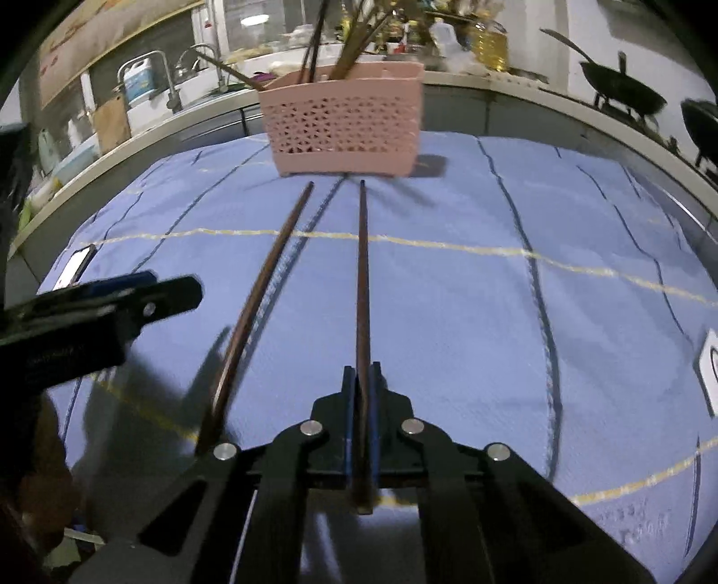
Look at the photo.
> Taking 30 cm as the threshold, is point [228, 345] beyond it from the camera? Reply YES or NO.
NO
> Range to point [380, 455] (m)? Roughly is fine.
Point [380, 455] is at a depth of 0.07 m.
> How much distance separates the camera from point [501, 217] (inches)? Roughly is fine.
The range from the camera to point [501, 217] is 8 in.
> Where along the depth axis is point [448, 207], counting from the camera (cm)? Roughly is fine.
The depth of point [448, 207] is 21 cm.
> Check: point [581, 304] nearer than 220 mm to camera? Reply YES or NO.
YES
